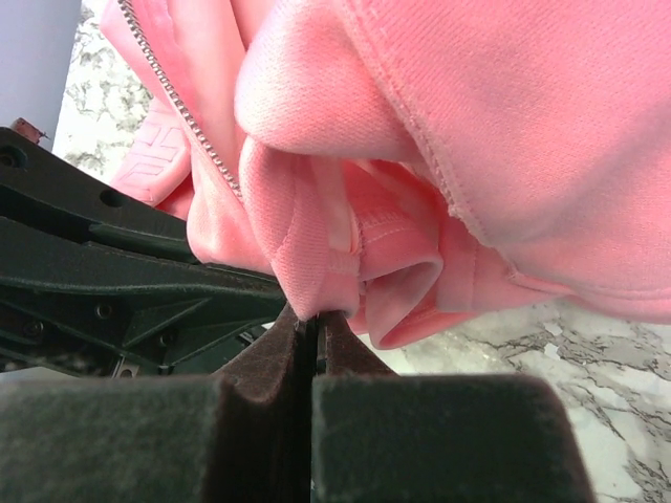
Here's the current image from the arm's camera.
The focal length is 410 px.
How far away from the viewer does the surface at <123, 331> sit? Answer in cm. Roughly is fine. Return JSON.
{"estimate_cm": 16}

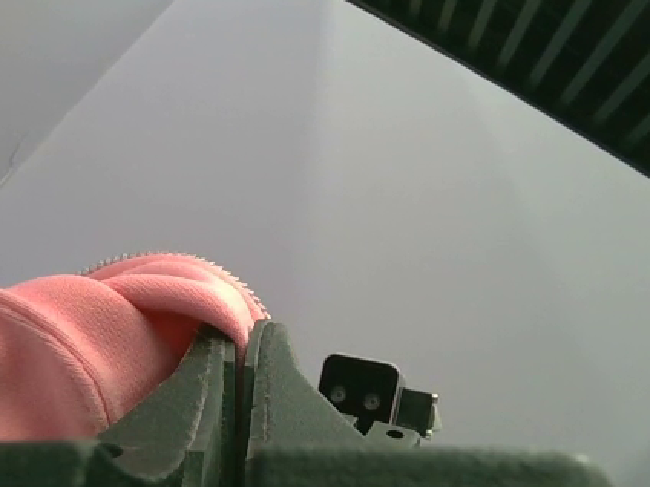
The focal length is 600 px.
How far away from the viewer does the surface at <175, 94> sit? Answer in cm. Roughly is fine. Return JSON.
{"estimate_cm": 95}

